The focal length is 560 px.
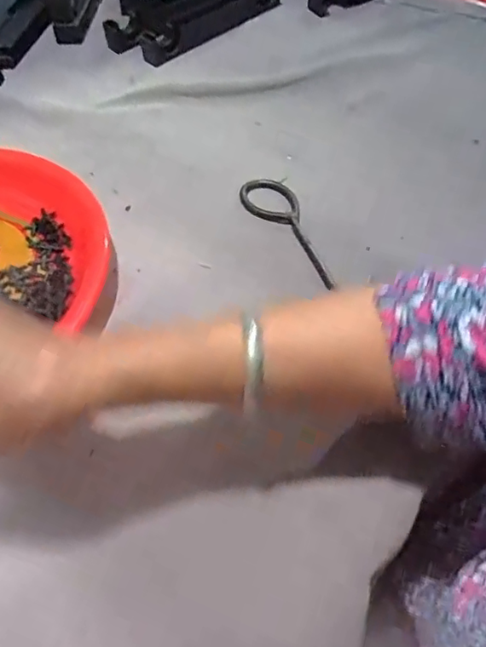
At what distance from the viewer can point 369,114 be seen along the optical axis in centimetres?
54.2

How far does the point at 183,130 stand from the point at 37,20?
23.9 centimetres

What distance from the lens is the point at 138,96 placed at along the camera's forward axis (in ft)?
1.81

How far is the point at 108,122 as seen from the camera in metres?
0.54

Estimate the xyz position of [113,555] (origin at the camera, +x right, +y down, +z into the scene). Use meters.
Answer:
(-0.072, 0.128, 0.324)

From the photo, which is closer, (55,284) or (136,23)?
(55,284)

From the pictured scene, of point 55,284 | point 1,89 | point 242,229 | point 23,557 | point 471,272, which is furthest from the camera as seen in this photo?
point 1,89

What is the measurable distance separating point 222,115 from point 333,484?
1.186ft

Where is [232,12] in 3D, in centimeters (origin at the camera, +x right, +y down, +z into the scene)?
(-1.2, -36.6, 62.2)

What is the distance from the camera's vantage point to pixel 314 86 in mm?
554

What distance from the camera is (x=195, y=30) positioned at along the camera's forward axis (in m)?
0.61

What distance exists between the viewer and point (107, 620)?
0.31 meters

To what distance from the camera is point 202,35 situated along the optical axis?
2.005 ft

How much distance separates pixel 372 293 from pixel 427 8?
0.53m

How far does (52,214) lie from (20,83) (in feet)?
0.70

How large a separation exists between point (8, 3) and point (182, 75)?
0.22 meters

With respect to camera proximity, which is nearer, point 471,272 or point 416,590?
point 471,272

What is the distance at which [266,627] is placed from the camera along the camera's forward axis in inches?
12.41

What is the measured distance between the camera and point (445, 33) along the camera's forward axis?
0.62 meters

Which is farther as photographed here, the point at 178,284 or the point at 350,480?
the point at 178,284

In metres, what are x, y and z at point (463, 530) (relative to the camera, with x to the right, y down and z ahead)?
(0.166, 0.155, 0.448)

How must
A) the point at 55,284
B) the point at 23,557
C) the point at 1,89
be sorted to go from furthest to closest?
1. the point at 1,89
2. the point at 55,284
3. the point at 23,557

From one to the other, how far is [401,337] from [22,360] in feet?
0.59
